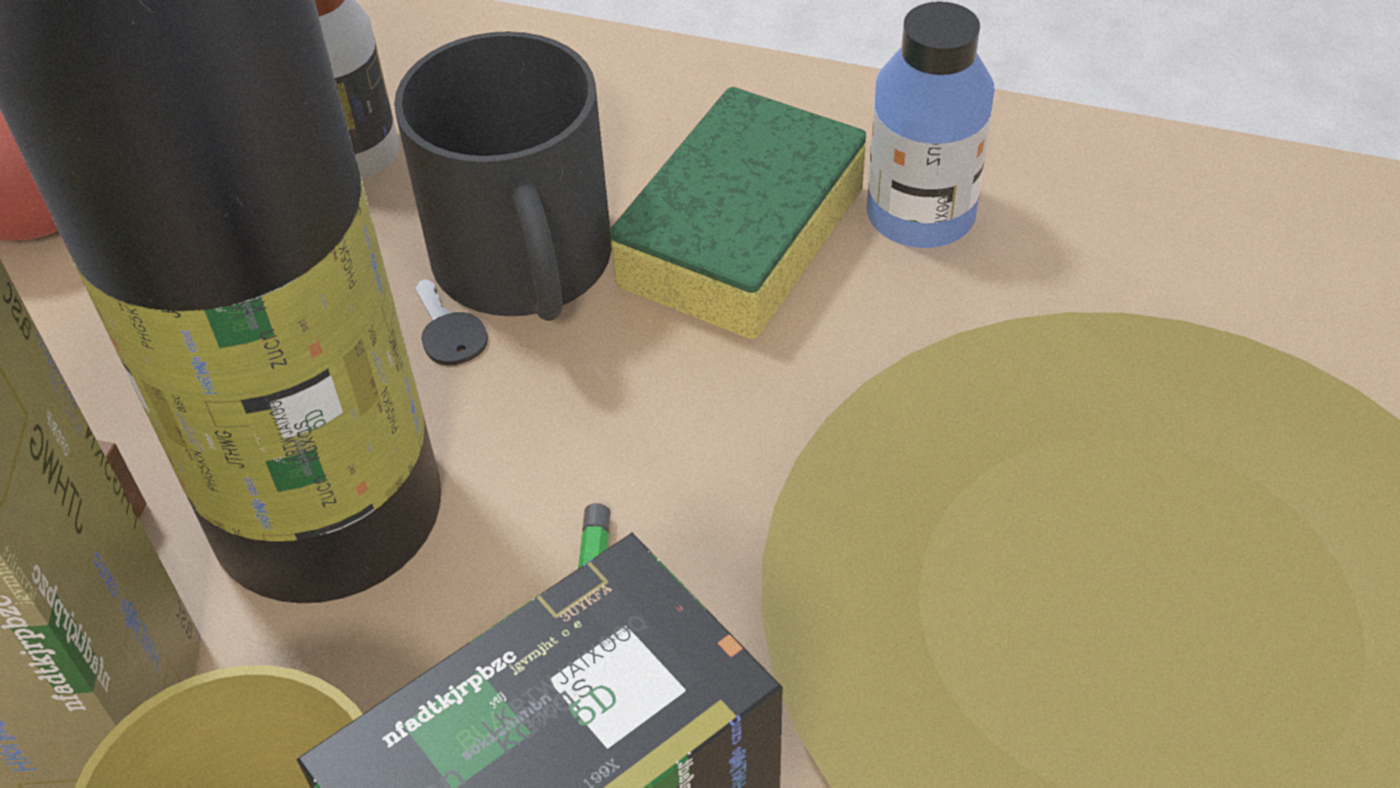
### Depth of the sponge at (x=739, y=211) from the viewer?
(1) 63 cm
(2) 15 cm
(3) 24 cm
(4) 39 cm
(1)

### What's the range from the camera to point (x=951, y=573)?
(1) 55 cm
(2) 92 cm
(1)

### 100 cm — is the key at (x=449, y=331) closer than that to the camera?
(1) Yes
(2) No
(1)

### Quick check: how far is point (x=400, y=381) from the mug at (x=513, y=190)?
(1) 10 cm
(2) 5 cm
(1)

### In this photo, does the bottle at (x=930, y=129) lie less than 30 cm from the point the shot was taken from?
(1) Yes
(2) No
(2)

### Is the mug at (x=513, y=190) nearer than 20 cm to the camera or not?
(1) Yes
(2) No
(2)

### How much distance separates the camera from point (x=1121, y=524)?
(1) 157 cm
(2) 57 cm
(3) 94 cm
(2)

